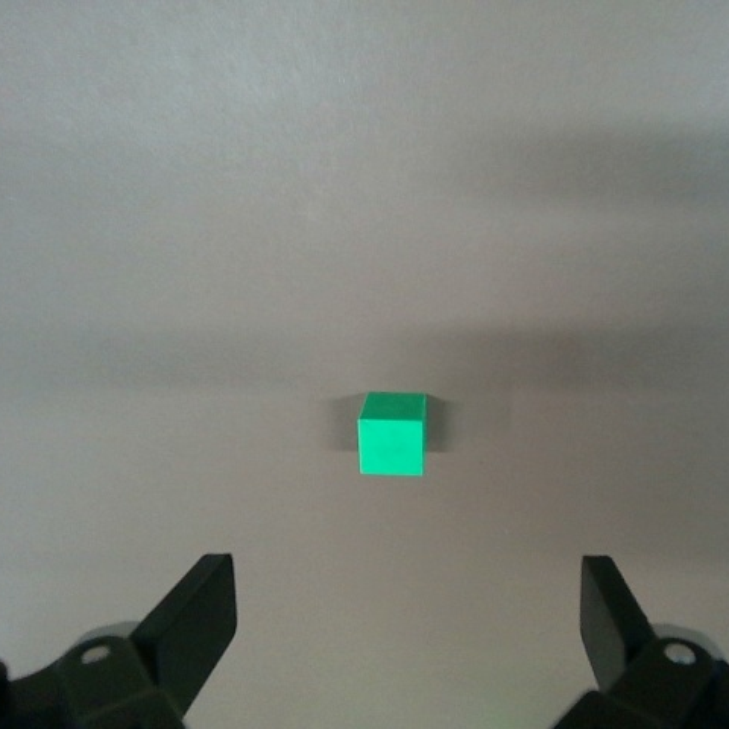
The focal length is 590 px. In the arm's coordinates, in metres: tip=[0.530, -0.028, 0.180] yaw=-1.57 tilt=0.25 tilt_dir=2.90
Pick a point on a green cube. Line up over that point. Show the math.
Green cube: pixel (392, 418)
Going straight down, the gripper lands at: (445, 383)
Error right in the image: about -0.026 m
Error up in the image: about -0.011 m
Image right, in the arm's axes = (cos(yaw), sin(yaw)) = (cos(-1.57), sin(-1.57)) = (0.001, -1.000)
Image up, in the arm's axes = (-sin(yaw), cos(yaw)) = (1.000, 0.001)
Move = error right * image right + error up * image up = -0.026 * (0.001, -1.000) + (-0.011) * (1.000, 0.001) = (-0.011, 0.026) m
Target = tip + move = (0.530, -0.028) + (-0.011, 0.026) = (0.519, -0.002) m
Length of the move = sqrt((-0.011)^2 + 0.026^2) = 0.028 m
Already lined up (within 0.02 m)? 0.028 >= 0.02, so no
